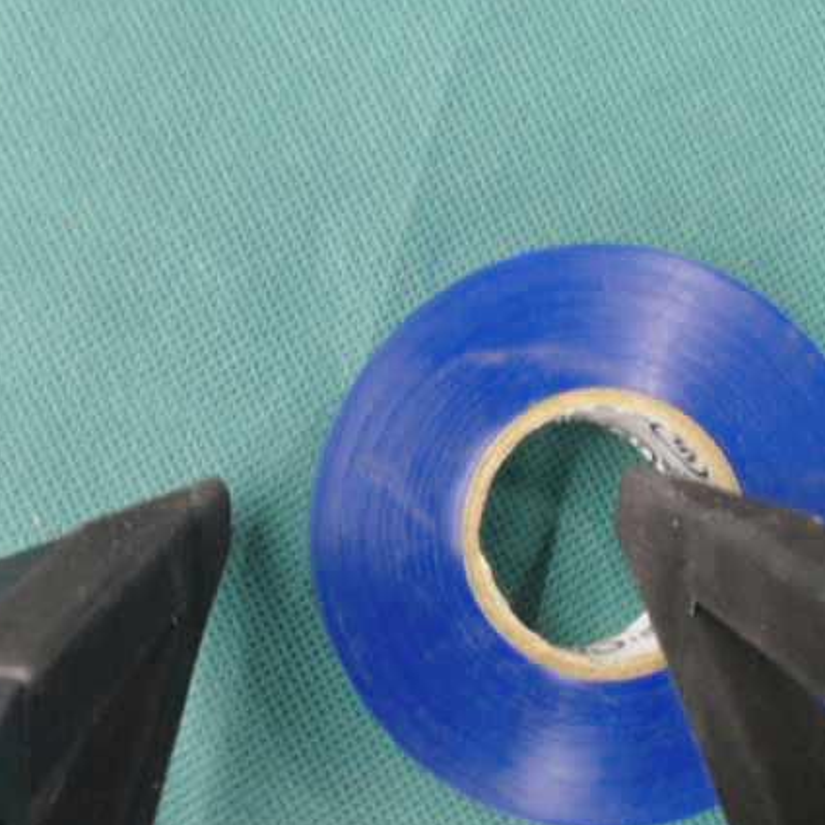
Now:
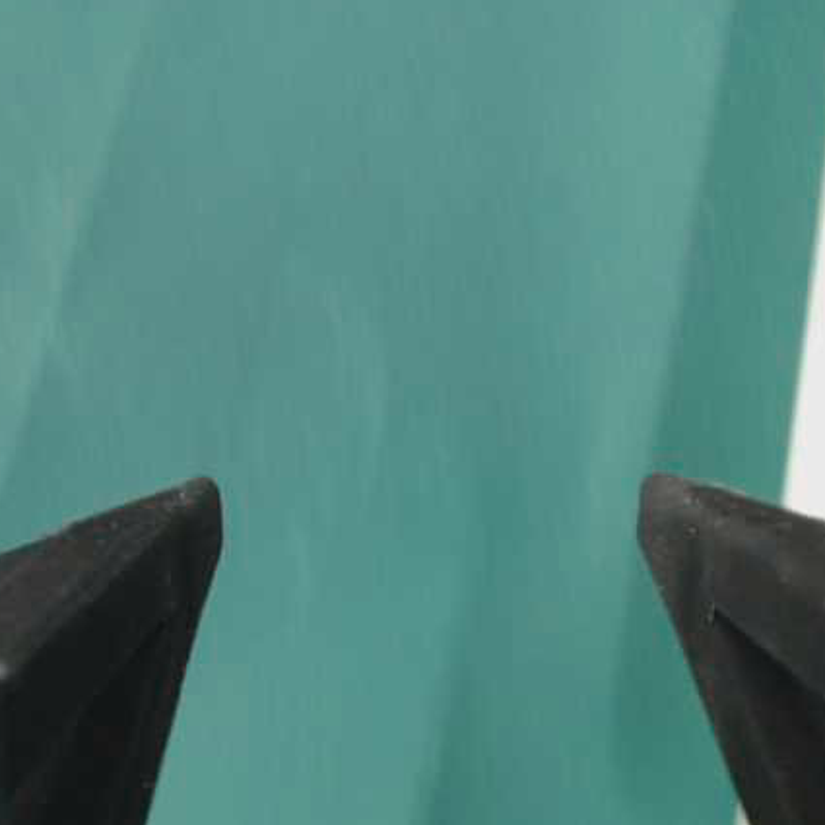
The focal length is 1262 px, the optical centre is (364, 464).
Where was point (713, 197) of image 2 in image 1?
out of view
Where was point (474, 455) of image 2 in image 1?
out of view
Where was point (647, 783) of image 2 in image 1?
out of view
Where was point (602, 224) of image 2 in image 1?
out of view
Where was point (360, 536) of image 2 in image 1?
hidden
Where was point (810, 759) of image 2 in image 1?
on the gripper
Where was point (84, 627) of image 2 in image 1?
on the gripper
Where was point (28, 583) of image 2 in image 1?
on the gripper
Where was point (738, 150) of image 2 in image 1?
out of view
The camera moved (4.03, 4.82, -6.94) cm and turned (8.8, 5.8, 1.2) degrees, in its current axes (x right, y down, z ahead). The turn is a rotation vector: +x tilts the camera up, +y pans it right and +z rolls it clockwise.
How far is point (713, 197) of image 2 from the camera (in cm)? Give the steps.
In image 1: out of view, so can't triangulate
Depth ≈ 27.7 cm
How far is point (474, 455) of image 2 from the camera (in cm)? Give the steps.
In image 1: out of view, so can't triangulate
Depth ≈ 25.5 cm
